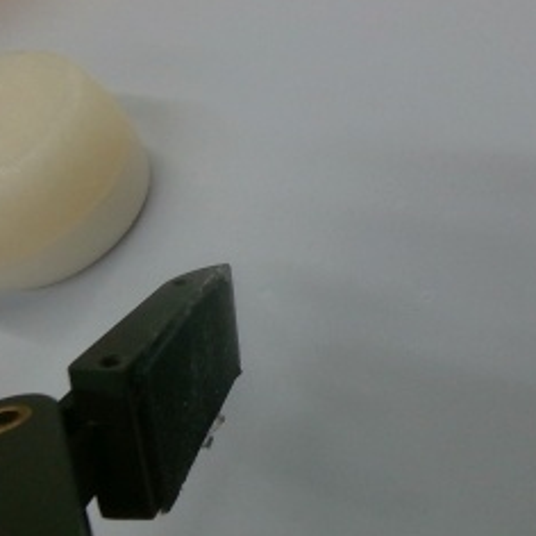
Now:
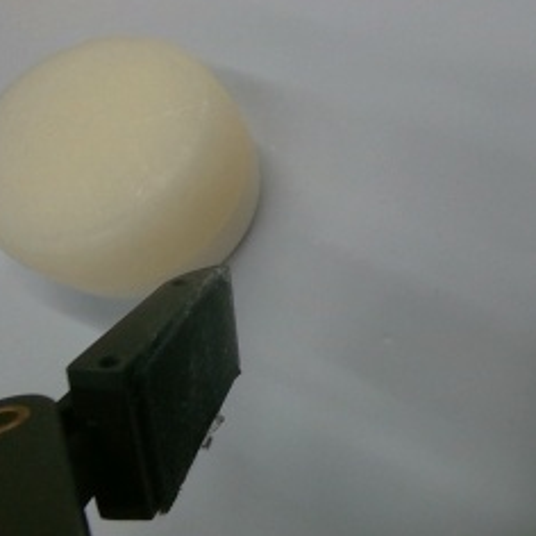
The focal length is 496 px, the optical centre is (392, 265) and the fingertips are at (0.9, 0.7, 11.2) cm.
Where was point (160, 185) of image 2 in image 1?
[28, 161]
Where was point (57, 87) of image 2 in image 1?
out of view
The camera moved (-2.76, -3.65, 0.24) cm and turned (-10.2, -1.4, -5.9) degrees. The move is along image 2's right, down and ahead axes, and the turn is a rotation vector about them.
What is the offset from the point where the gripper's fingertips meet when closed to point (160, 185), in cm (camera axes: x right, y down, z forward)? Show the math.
Same point in image 1: (28, 161)
Lens distortion: small
Without the rotation = (28, 161) rotated by (10.2, 1.4, 5.9) degrees = (42, 28)
Parallax in y = 28 - 185 = -157 px
Pixels from centre = 28 - 265 = -237 px
Depth = (focal length · move down - pixels from centre · move ahead) / parallax = (496 · (-3.65) - (-237) · 0.24) / (-157) = (-1810.4 - (-56.88)) / (-157) = -1753.52 / (-157) = 11.2 cm
Right of the camera = (x - centre x) · depth / focal length = (160 - 392) · 11.2 / 496 = -5.2 cm
Down from the camera = (y - centre y) · depth / focal length = (185 - 265) · 11.2 / 496 = -1.8 cm
Offset = (right, down, depth) - fingertips = (-5.2, -1.8, 11.2) - (0.9, 0.7, 11.2) = (-6.1, -2.5, 0.0) cm
If I closed now, would that point be between the fingertips? no
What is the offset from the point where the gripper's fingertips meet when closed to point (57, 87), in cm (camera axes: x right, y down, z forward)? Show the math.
Same point in image 1: out of view, so can't triangulate
Depth by eye ≈ 12.0 cm
Right of the camera = (x - centre x) · depth / focal length = (57 - 392) · 12.0 / 496 = -8.1 cm
Down from the camera = (y - centre y) · depth / focal length = (87 - 265) · 12.0 / 496 = -4.3 cm
Offset = (right, down, depth) - fingertips = (-8.1, -4.3, 12.0) - (0.9, 0.7, 11.2) = (-9.0, -5.0, 0.8) cm
If I closed now, would that point be between the fingertips? no
